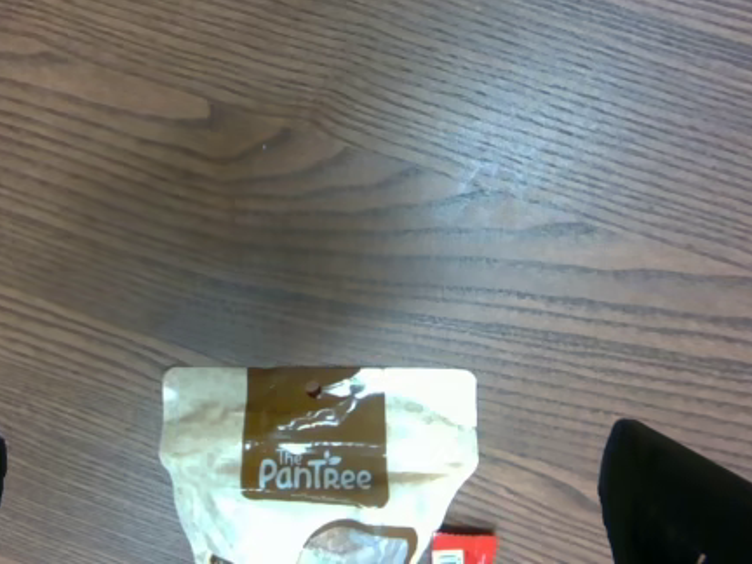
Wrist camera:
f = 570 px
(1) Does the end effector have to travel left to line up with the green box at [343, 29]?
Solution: I don't see any green box in this image.
(2) Can you see the bag?
Solution: yes
